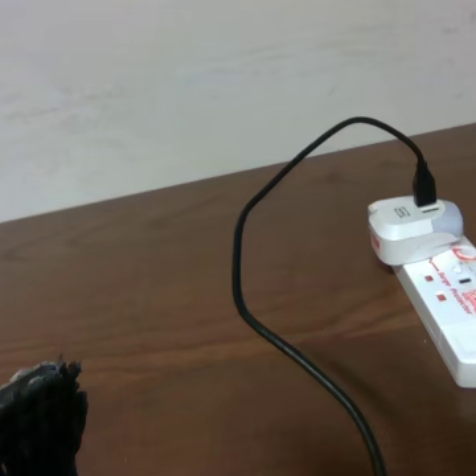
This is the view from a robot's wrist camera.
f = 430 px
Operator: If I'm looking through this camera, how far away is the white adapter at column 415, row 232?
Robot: Approx. 32.4 centimeters
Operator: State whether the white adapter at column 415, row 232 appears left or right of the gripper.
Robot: Right
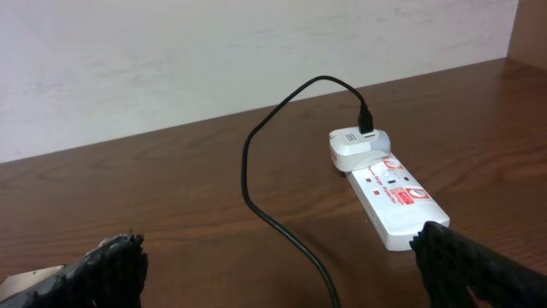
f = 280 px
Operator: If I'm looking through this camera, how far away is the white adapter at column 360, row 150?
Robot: Approx. 32.4 centimeters
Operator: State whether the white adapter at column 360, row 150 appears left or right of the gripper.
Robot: Right
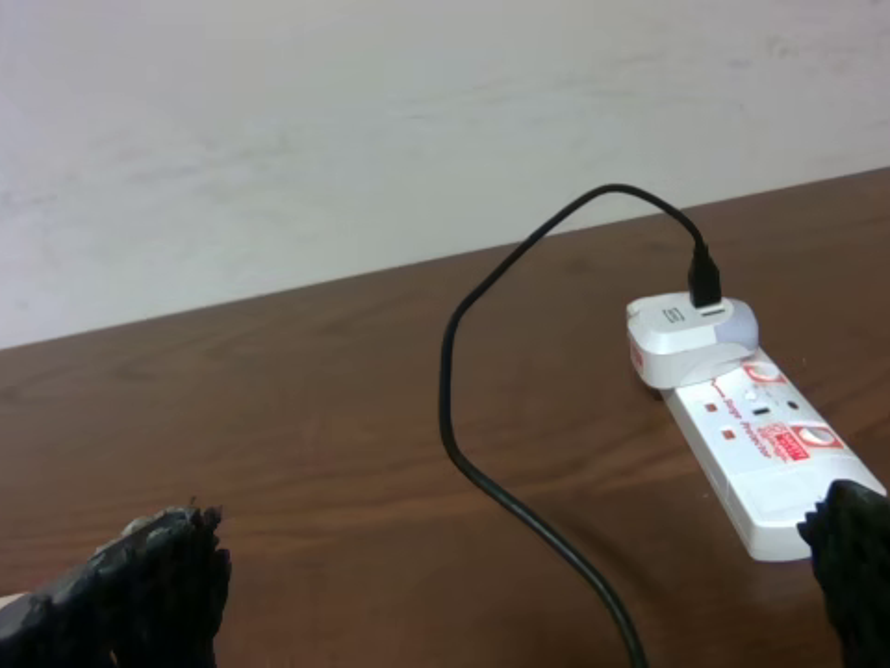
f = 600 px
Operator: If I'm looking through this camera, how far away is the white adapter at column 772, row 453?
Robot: Approx. 28.3 centimeters
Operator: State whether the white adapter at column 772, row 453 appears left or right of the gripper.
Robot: Right
